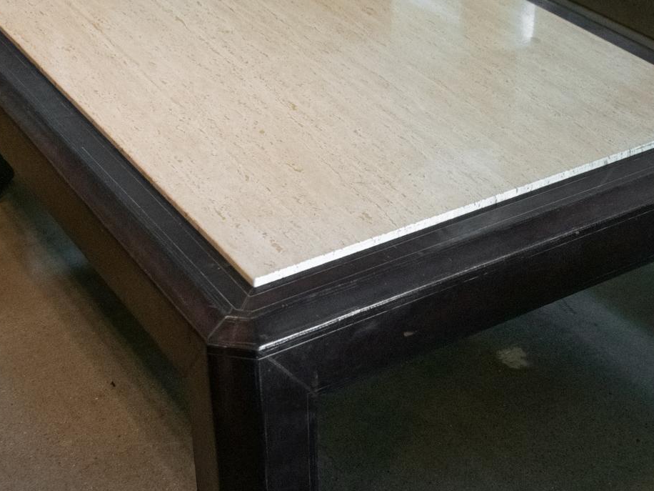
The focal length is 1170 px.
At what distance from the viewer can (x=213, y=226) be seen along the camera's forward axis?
130cm

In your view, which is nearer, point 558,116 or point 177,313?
point 177,313

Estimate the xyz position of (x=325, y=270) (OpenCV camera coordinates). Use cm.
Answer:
(0, 3, 123)

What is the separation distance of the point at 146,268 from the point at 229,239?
10cm

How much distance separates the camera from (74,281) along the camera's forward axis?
184cm

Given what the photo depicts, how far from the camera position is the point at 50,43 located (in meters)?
1.72

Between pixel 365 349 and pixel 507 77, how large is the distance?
54 centimetres

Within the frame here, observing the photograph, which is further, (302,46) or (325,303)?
(302,46)

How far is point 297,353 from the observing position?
1.18 m

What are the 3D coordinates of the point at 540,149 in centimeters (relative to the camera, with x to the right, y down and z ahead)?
(26, -12, 143)

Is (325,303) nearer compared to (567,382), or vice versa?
(325,303)

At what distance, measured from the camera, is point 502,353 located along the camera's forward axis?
5.48ft

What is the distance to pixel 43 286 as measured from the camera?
1835 mm

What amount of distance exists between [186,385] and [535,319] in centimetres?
66

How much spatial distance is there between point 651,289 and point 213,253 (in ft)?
2.69

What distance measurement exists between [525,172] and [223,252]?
38 centimetres

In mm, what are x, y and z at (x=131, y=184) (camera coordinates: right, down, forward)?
(-231, -73, 1389)

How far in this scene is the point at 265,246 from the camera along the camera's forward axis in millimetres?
1263

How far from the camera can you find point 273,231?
1.29 metres

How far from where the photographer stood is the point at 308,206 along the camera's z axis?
133 centimetres

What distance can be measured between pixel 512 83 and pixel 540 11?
0.26 m
